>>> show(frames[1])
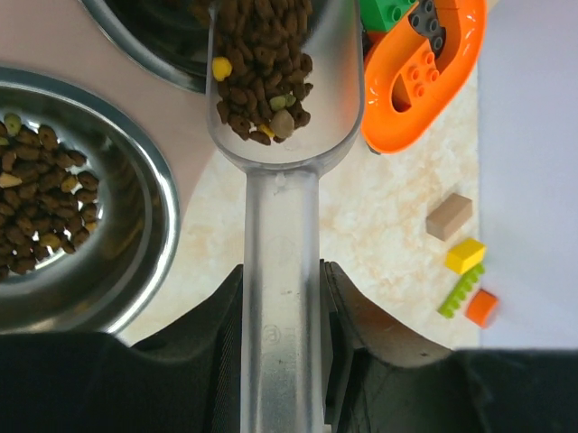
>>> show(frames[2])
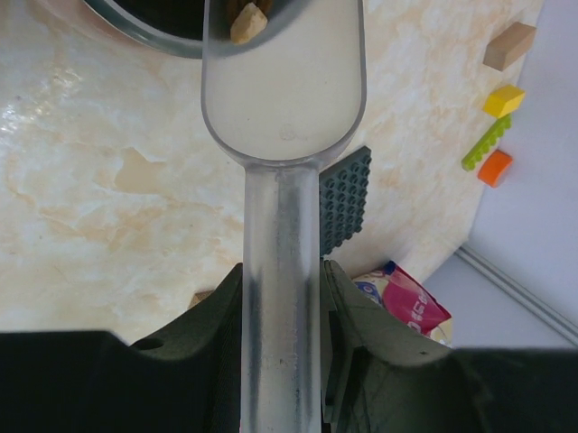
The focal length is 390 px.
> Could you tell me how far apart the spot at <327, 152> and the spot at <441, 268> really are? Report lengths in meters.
0.977 m
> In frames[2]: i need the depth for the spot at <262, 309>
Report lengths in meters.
0.115 m
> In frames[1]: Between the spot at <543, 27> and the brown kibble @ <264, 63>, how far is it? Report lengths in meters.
0.291 m
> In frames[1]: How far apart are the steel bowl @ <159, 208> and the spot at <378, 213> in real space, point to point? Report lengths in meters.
0.244 m
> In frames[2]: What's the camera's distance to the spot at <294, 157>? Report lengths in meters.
0.122 m
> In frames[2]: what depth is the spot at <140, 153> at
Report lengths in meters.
0.232 m
